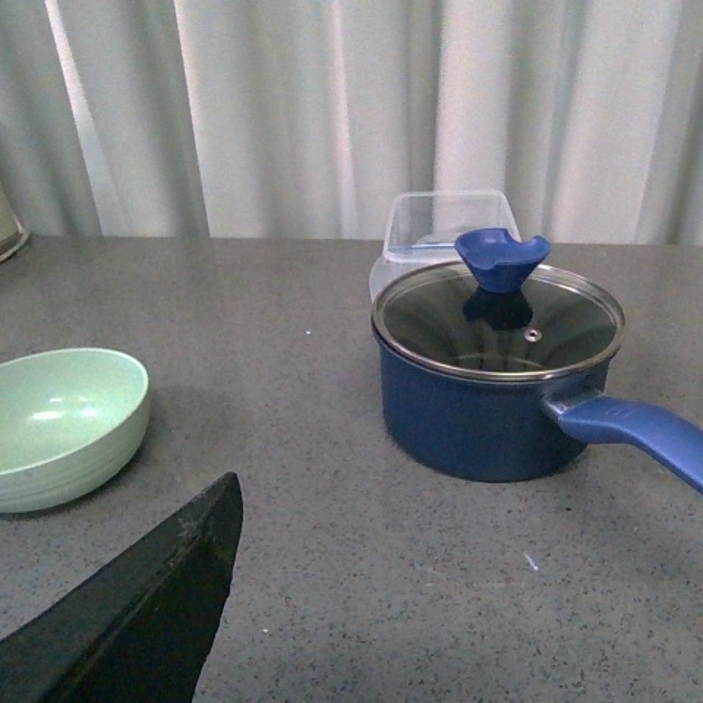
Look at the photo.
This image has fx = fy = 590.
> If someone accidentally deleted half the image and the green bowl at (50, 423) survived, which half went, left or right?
right
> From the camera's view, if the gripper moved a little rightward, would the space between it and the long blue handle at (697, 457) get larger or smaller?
smaller
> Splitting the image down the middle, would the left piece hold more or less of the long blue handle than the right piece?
less
